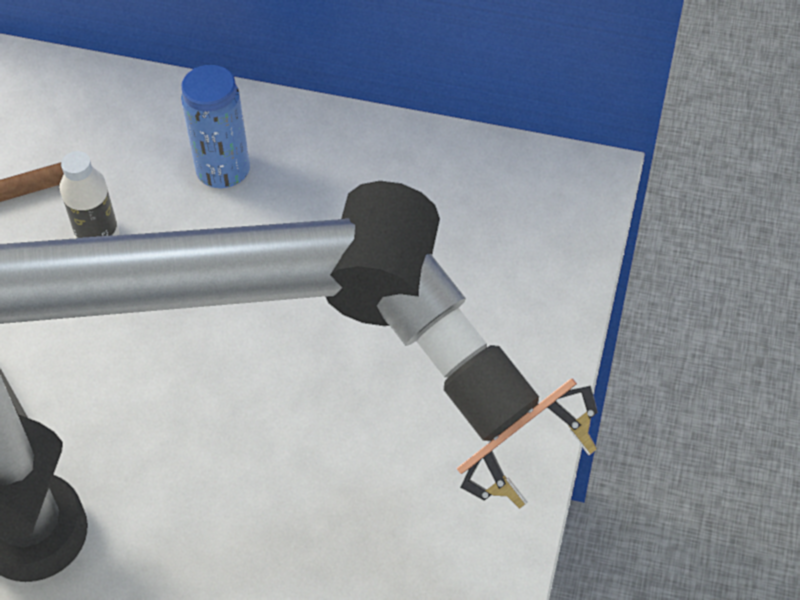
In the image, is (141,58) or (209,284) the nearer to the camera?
(209,284)

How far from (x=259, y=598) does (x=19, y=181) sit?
57.6 centimetres

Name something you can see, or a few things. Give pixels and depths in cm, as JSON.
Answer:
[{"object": "jar", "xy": [215, 126], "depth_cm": 156.9}]

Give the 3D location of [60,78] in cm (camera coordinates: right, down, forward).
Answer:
(-41.2, -26.9, 176.4)

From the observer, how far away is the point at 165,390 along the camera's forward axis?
1508mm

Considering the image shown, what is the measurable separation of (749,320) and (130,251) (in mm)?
1730

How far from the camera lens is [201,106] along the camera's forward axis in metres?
1.547

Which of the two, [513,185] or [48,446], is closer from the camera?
[48,446]

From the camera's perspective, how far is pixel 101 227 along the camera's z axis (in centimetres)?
158.3

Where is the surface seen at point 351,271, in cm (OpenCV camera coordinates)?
(-3.7, -2.2, 111.5)

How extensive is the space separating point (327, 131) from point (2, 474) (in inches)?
24.68

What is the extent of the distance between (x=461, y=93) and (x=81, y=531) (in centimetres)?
66.2

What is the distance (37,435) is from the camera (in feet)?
4.291

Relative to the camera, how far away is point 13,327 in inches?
61.26

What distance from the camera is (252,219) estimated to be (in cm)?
163.6

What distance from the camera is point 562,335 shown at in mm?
1541

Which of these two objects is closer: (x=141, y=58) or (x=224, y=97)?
(x=224, y=97)

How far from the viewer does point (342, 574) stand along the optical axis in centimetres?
138.8
